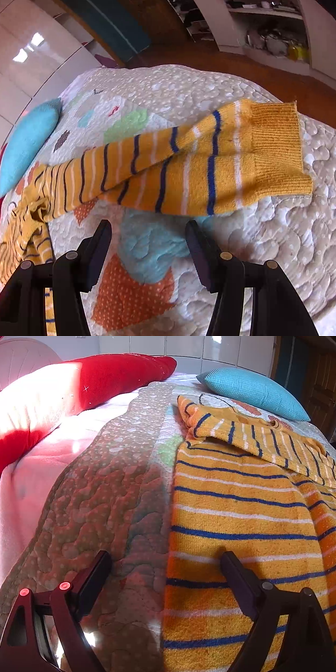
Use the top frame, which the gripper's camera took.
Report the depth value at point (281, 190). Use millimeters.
95mm or so.
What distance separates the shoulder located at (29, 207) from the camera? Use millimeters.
226mm from the camera.
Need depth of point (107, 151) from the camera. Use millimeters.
Roughly 188mm from the viewpoint.
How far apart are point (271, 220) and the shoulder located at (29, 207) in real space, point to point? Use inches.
Around 14.3in, point to point.
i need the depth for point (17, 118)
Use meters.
Around 1.312m.
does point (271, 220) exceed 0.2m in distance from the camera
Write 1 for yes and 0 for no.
0
